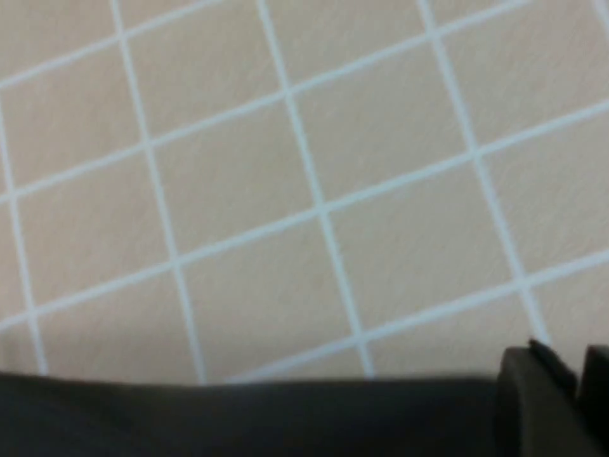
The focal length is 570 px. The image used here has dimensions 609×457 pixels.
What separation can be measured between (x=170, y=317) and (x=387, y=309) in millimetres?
72

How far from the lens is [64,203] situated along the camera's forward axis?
0.209 m

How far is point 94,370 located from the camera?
0.195 metres

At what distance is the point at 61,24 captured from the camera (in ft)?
0.740

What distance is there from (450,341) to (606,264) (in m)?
0.051

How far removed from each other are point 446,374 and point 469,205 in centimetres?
5.3

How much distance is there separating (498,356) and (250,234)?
8.7 centimetres

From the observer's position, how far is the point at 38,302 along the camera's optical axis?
204 millimetres

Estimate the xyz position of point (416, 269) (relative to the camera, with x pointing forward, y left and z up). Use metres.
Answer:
(0.177, -0.035, -0.013)

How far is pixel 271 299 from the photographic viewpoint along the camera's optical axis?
18.6 centimetres

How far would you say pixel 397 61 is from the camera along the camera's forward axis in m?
0.192

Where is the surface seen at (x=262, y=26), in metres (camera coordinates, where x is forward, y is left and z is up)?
(0.207, 0.014, 0.071)

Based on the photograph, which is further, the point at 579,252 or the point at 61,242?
the point at 61,242

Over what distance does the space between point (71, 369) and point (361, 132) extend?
12.4 cm

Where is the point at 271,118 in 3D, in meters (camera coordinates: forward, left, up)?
(0.198, 0.011, 0.038)

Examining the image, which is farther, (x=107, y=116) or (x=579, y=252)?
(x=107, y=116)

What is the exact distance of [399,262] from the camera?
0.587 feet

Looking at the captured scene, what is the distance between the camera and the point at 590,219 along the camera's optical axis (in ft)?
0.552

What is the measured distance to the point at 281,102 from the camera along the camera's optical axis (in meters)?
0.199

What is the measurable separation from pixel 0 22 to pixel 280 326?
0.162m
